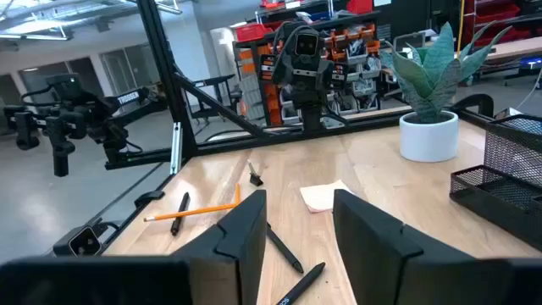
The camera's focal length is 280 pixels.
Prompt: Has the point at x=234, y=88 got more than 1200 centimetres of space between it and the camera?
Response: No.

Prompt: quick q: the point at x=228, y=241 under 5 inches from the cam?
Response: Yes.

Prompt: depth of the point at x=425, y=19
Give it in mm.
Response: About 4091 millimetres.

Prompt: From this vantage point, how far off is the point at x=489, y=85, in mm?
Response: About 3627 millimetres.

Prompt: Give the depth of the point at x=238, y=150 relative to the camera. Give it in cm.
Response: About 77.4 centimetres.

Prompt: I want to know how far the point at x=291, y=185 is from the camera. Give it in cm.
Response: About 51.6 centimetres.

